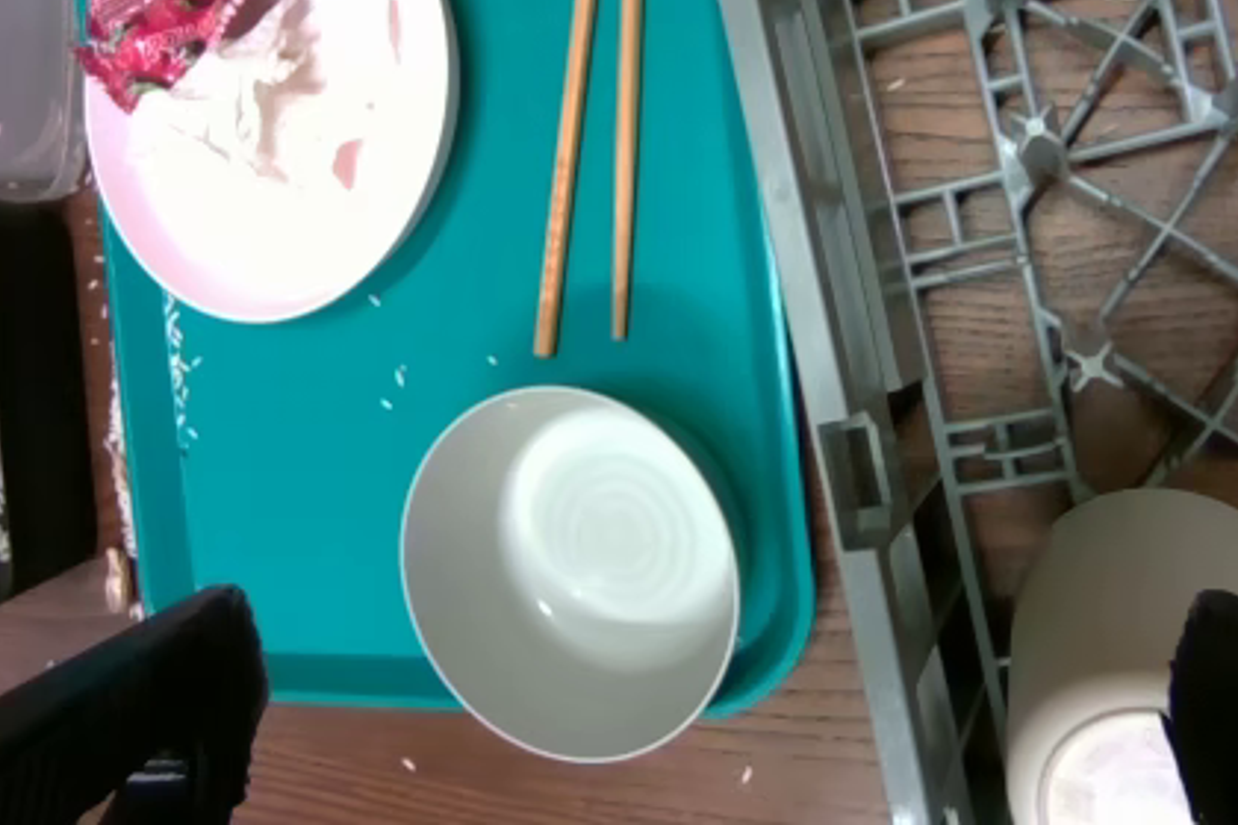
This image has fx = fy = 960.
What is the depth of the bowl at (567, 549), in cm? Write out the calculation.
Real size ~ 11.1 cm
Edges: (405, 574), (735, 574)
Size in pixels = 735 - 405 = 330 px
Distance from the camera = focal length * real size / size in pixels = 960 * 11.1 / 330 = 32.3 cm
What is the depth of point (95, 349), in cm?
44.0
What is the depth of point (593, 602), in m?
0.343
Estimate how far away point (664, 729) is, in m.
0.295
